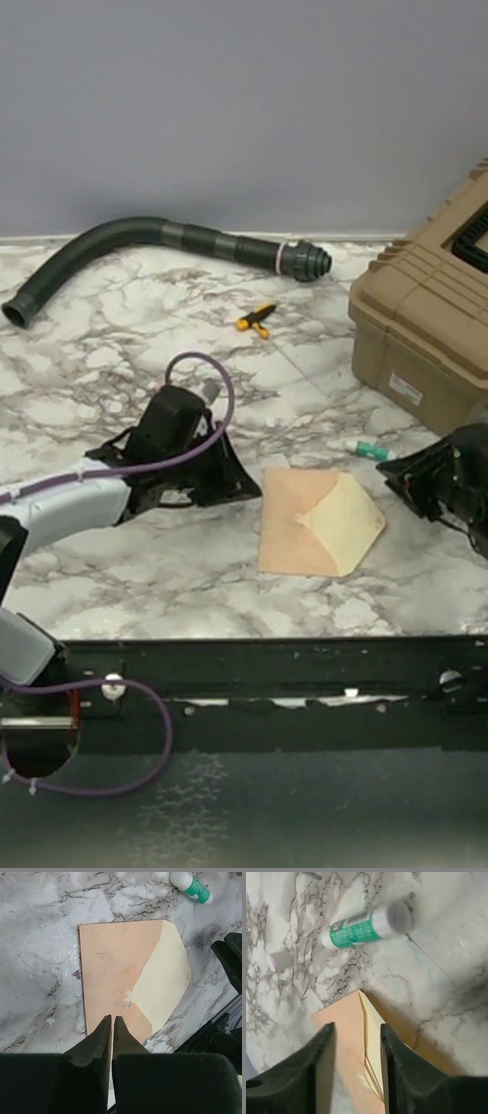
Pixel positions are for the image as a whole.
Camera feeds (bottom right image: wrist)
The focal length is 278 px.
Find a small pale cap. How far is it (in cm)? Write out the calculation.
Pixel: (281, 961)
Edge pixels: (268, 965), (292, 957)
Span in the image = sqrt((292 - 268)^2 + (965 - 957)^2) = 25 px
Actual span: about 2.7 cm
Depth = focal length * actual span / span in the image = 278 * 2.7 / 25 = 30.0 cm
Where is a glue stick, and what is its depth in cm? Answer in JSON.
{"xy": [368, 926], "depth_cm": 15.9}
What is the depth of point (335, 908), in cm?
21.0
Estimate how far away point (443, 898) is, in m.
0.14
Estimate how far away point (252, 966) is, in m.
0.42
